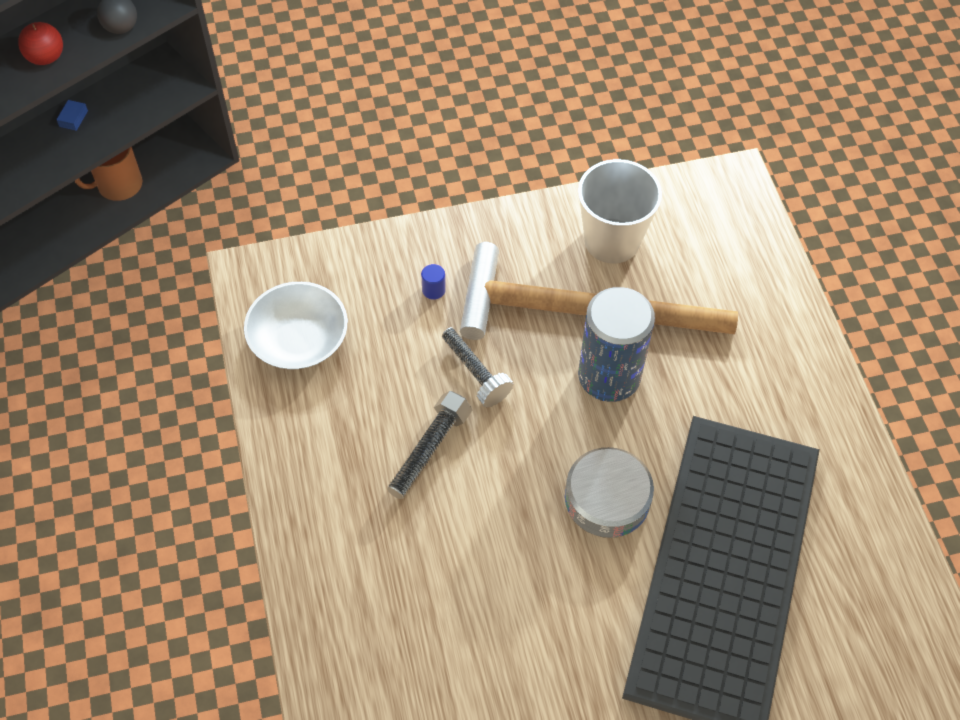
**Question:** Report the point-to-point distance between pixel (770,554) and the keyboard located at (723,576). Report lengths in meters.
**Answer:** ~0.05 meters.

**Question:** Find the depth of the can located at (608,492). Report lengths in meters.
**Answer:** ~1.23 meters.

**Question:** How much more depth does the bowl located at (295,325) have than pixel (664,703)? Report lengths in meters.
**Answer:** ~0.22 meters.

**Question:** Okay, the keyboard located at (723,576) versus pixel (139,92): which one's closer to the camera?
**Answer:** The keyboard located at (723,576).

